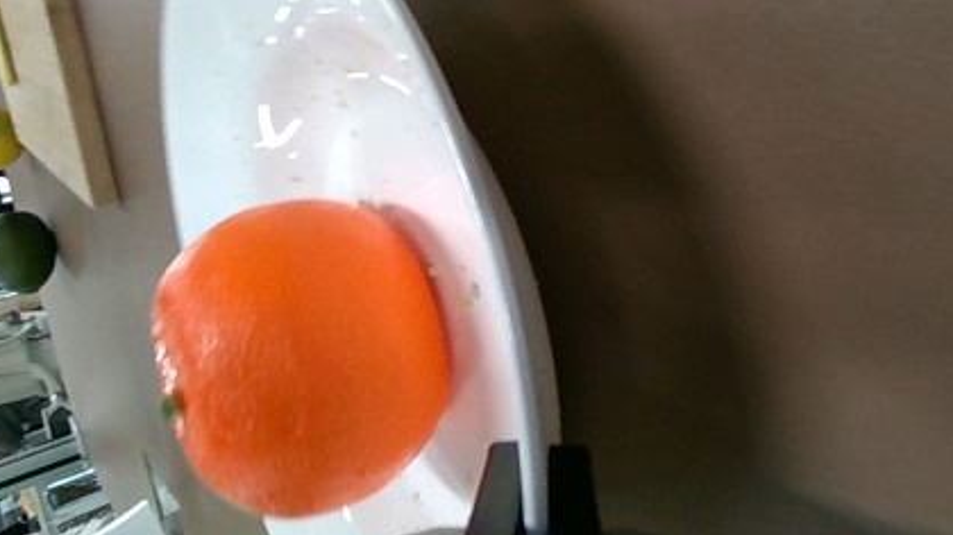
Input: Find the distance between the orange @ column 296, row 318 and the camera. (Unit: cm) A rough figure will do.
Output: 18 centimetres.
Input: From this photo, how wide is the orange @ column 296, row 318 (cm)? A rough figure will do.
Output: 6 centimetres.
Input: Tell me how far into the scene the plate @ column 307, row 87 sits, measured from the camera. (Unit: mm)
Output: 226 millimetres.
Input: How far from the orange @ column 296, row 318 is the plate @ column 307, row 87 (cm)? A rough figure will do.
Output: 7 centimetres.
